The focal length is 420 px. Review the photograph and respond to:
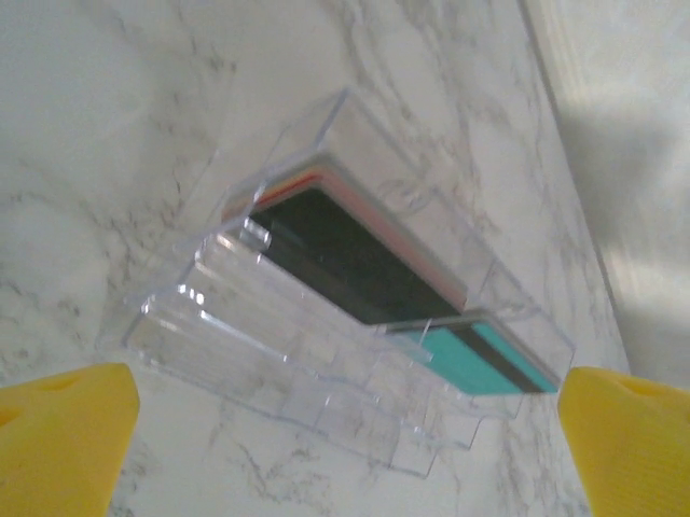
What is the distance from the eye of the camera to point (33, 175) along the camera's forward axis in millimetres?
158

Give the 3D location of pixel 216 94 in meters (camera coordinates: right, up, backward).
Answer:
(-0.062, 0.080, -0.206)

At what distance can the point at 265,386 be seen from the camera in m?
0.220

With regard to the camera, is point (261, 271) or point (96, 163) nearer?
point (96, 163)

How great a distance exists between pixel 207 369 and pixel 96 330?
0.052 metres

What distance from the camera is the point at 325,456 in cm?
24.5

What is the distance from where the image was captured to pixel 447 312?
17.0 cm

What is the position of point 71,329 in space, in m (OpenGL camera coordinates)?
(-0.107, -0.029, -0.165)

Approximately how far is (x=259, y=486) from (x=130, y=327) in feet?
0.354

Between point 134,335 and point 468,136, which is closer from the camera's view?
point 134,335

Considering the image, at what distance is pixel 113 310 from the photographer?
175 mm

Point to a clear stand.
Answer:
[253,329]

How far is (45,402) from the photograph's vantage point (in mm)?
73

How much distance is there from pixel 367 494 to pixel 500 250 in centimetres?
22.9

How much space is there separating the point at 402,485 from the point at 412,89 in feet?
0.907

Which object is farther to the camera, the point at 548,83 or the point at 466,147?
the point at 548,83

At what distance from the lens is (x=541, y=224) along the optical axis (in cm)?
42.8

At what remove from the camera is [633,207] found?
479 mm

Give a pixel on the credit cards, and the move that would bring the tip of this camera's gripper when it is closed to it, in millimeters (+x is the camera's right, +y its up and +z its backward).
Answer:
[356,253], offset (3, 31, -52)
